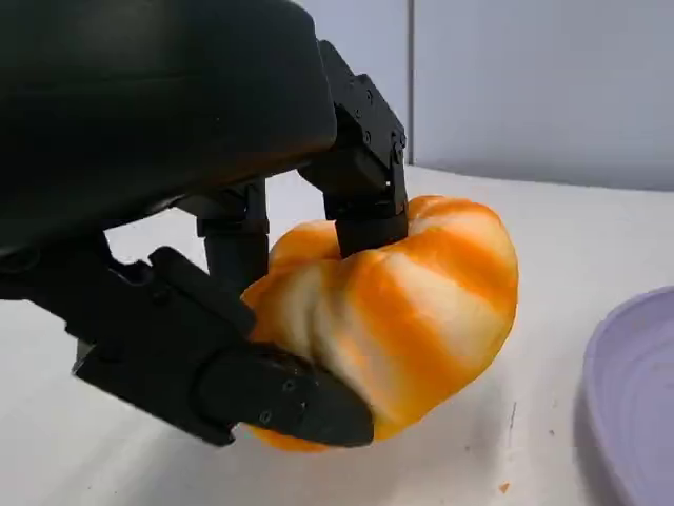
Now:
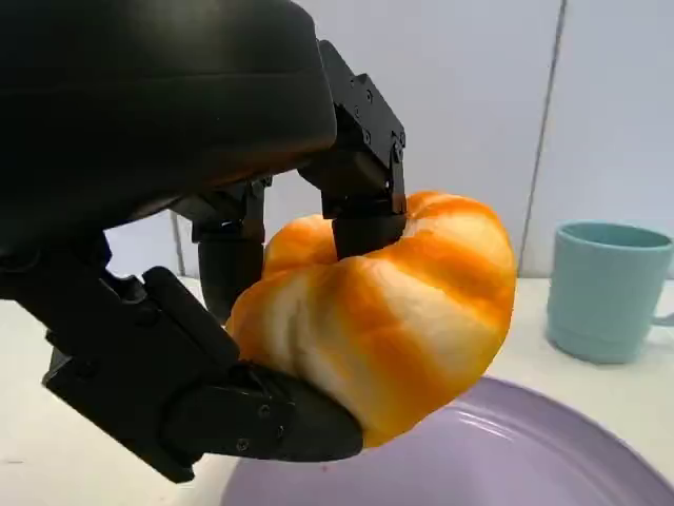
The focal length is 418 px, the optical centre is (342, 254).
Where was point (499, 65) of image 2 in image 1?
out of view
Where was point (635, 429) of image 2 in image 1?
out of view
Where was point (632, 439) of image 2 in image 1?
out of view
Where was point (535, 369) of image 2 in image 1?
out of view
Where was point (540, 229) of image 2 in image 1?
out of view
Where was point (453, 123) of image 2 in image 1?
out of view
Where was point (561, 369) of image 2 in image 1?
out of view
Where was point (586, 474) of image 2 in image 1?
out of view
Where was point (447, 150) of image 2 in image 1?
out of view
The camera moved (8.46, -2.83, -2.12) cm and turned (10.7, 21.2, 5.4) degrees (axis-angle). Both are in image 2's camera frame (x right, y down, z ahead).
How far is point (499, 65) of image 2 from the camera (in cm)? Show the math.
In image 1: out of view, so can't triangulate
Depth ~ 39.6 cm
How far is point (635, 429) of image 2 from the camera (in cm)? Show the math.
In image 1: out of view, so can't triangulate
Depth ~ 26.0 cm
